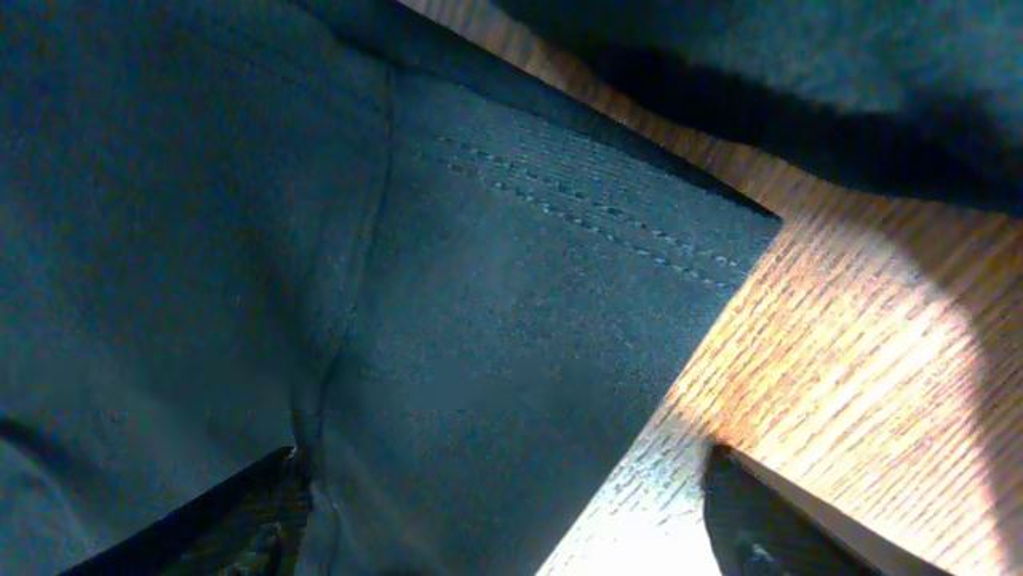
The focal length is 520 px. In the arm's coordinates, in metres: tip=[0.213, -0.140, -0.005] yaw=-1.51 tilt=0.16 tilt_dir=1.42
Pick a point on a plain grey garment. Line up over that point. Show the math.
Plain grey garment: at (296, 221)
Spot straight below the gripper: (510, 457)
Gap right in the picture: about -0.038 m
Gap up in the picture: about 0.043 m
Picture right, in the arm's axes = (cos(yaw), sin(yaw)) = (cos(-1.51), sin(-1.51)) = (0.061, -0.998)
Picture up, in the arm's axes = (-sin(yaw), cos(yaw)) = (0.998, 0.061)
Move = gap right * picture right + gap up * picture up = -0.038 * (0.061, -0.998) + 0.043 * (0.998, 0.061) = (0.041, 0.041) m
Goal = tip + move = (0.213, -0.140) + (0.041, 0.041) = (0.254, -0.099) m
Length of the move = sqrt(0.041^2 + 0.041^2) = 0.058 m
Already lined up (within 0.02 m)? 0.058 >= 0.02, so no
